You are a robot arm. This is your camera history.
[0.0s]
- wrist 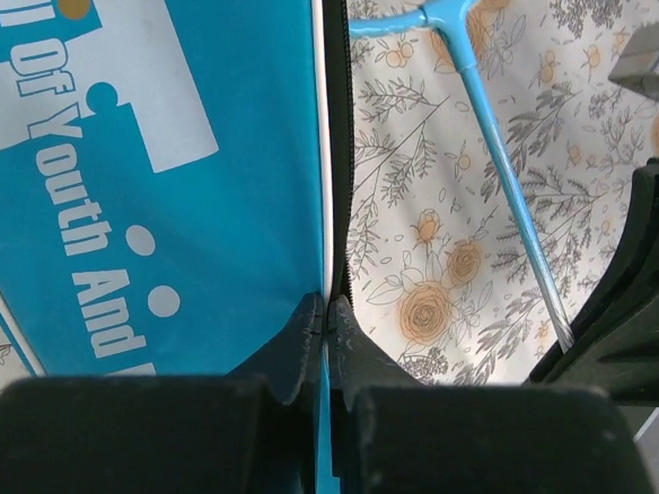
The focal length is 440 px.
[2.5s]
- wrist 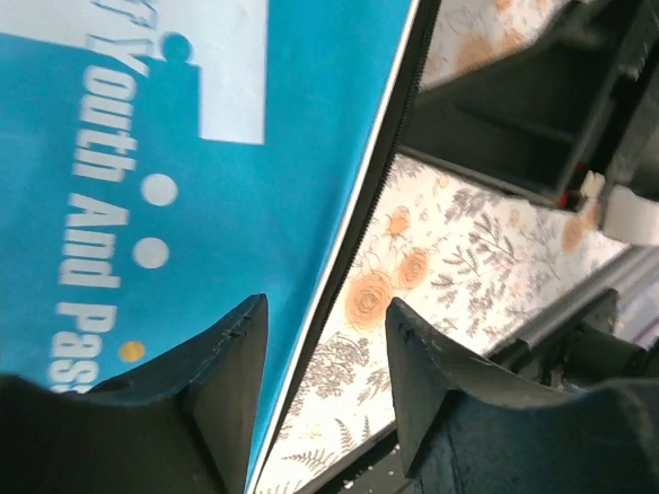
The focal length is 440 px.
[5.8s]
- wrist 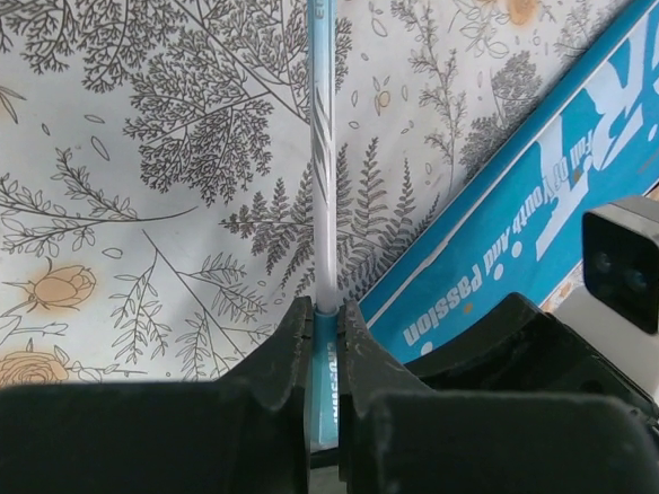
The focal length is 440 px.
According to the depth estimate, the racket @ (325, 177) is 13.4 centimetres from the camera.
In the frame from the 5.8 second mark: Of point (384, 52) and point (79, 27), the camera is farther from point (384, 52).
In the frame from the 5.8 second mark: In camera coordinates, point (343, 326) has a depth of 11.1 centimetres.
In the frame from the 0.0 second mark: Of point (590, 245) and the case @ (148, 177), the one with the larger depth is point (590, 245).
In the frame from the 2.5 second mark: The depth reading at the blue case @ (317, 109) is 18.3 centimetres.
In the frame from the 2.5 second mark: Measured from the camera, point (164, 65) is 16.4 centimetres away.
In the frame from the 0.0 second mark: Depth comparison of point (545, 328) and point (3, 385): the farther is point (545, 328).
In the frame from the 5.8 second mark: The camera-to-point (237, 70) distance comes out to 16.5 centimetres.
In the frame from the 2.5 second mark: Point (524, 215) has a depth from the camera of 37.3 centimetres.
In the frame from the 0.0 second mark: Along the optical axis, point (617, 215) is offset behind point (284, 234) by 20.4 centimetres.
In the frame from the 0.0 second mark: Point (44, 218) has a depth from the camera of 14.7 centimetres.
